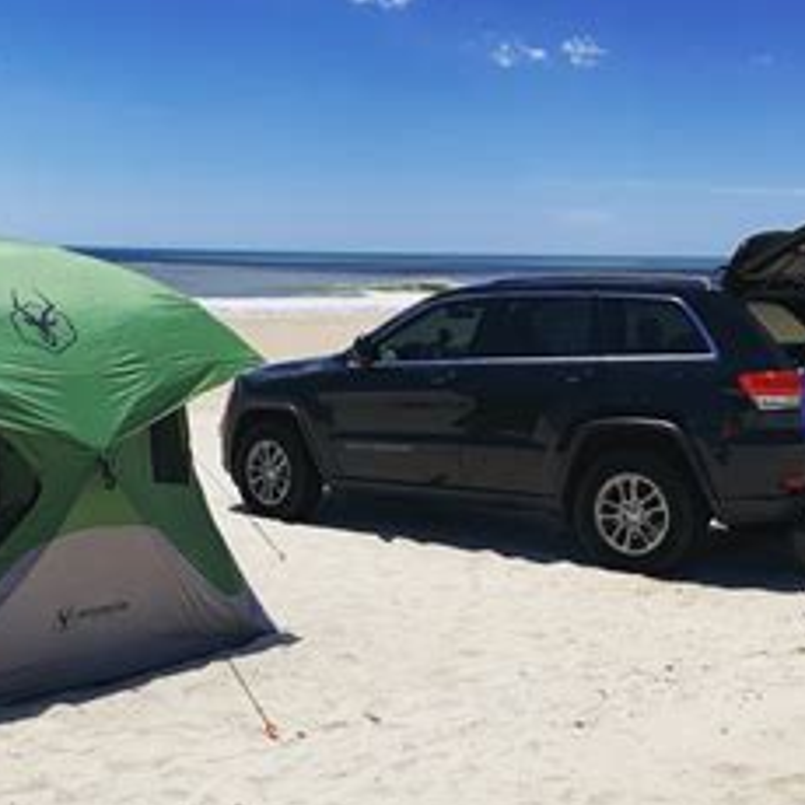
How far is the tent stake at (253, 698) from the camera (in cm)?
593.0
